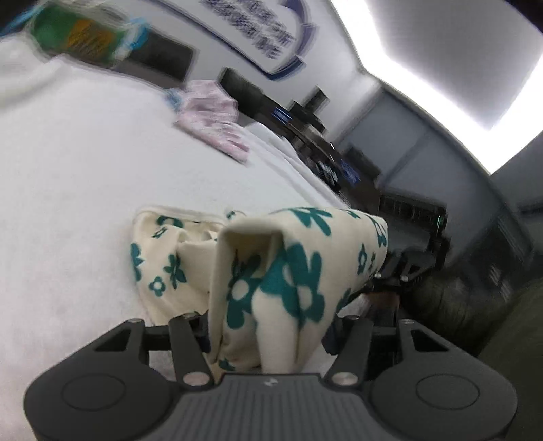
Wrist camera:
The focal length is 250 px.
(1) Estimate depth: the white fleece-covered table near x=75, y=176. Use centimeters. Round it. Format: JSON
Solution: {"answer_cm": 17}
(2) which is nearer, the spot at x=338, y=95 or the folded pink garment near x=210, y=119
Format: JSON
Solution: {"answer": "folded pink garment near x=210, y=119"}
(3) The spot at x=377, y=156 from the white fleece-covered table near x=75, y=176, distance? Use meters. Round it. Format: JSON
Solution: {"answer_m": 4.66}
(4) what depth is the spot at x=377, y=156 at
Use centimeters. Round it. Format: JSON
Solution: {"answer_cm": 405}
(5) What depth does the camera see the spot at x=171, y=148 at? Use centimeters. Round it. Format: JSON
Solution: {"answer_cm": 34}
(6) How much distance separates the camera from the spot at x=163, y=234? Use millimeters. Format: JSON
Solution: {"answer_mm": 179}
